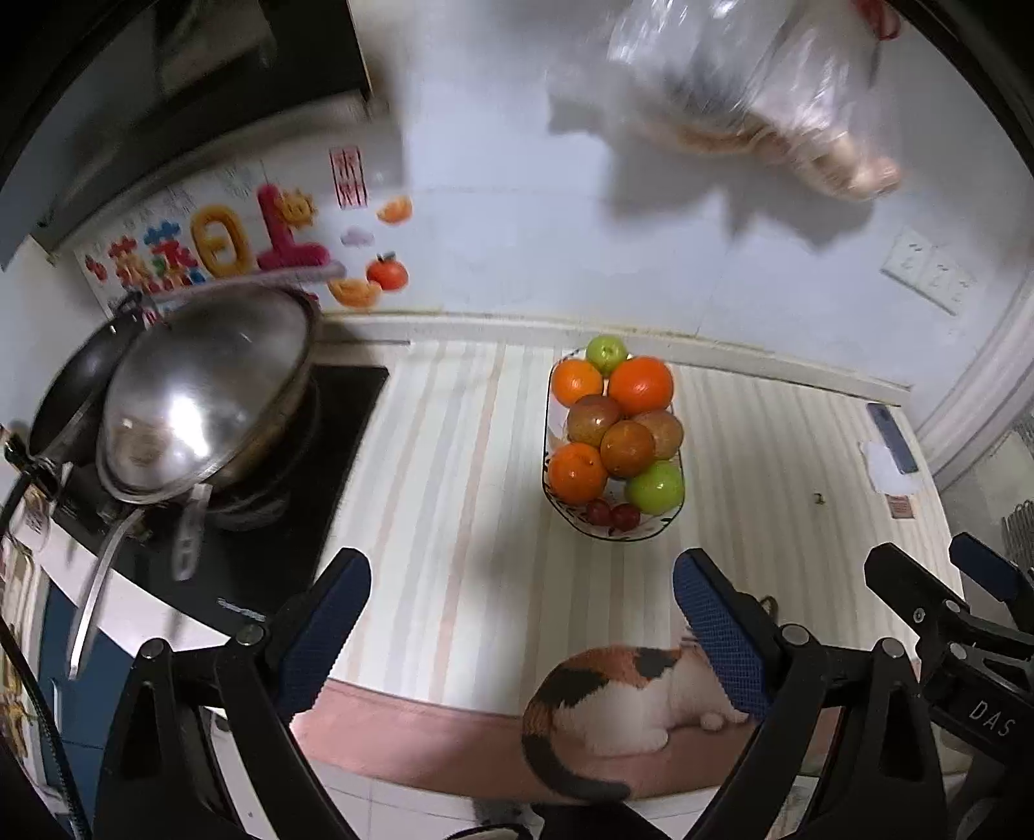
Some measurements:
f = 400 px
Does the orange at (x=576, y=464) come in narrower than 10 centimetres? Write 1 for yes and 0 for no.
1

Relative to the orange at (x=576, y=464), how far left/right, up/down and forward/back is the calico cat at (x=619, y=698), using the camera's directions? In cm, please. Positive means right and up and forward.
[4, -22, -8]

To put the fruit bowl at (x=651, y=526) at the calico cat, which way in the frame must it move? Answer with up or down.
down

